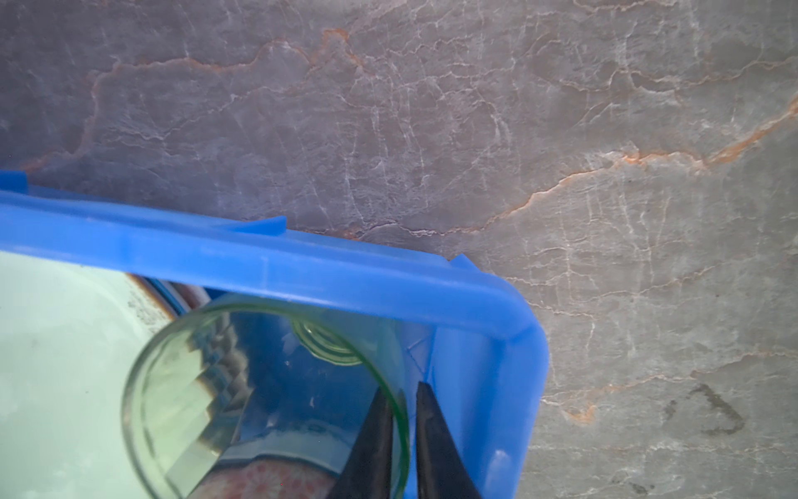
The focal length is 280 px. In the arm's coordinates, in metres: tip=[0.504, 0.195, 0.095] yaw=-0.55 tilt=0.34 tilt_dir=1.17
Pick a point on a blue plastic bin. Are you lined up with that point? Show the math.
Blue plastic bin: pixel (500, 333)
Spot straight below the gripper: (400, 400)
Offset right in the image ≈ 0.026 m
Offset up in the image ≈ 0.031 m
Image right, in the arm's axes = (cos(yaw), sin(yaw)) = (cos(-0.55), sin(-0.55)) = (0.853, -0.523)
Image up, in the arm's axes = (-sin(yaw), cos(yaw)) = (0.523, 0.853)
Move = offset right × image right + offset up × image up = 0.026 × (0.853, -0.523) + 0.031 × (0.523, 0.853) = (0.038, 0.013) m
New position = tip + move = (0.504, 0.195) + (0.038, 0.013) = (0.542, 0.208) m
Length of the move = √(0.038² + 0.013²) = 0.040 m
Lined up (within 0.02 m)? 0.040 ≥ 0.02, so no
